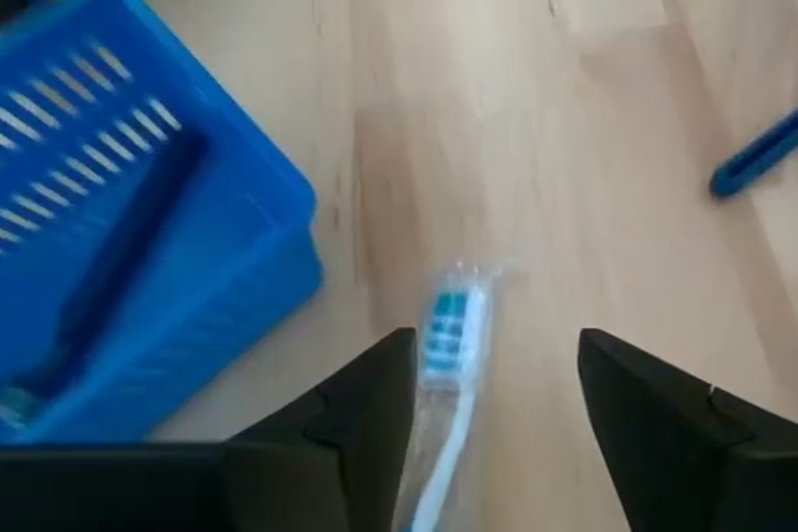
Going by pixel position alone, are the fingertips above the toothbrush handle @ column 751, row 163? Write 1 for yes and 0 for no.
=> 0
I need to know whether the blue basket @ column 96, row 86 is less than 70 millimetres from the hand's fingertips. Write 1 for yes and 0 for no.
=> 0
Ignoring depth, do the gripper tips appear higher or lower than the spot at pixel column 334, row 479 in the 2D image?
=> higher
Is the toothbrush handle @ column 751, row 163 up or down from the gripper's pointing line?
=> up
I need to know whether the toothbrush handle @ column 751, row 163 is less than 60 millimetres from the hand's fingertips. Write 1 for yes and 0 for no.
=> 0
